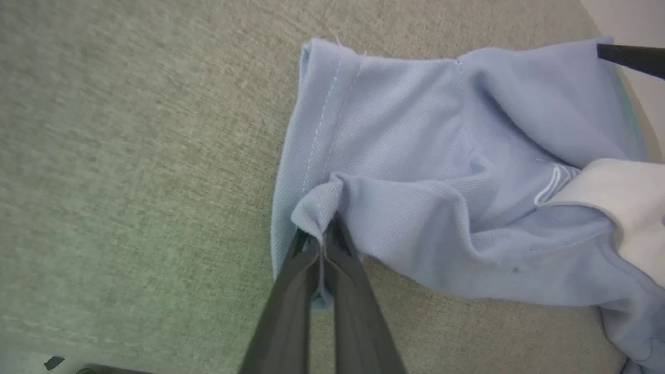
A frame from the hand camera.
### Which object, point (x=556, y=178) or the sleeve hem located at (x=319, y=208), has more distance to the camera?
Point (x=556, y=178), I'd say.

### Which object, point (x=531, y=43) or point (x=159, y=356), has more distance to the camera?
Point (x=531, y=43), I'd say.

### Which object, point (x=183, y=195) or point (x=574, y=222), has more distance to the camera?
Point (x=574, y=222), I'd say.

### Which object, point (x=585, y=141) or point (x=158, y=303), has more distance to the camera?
Point (x=585, y=141), I'd say.

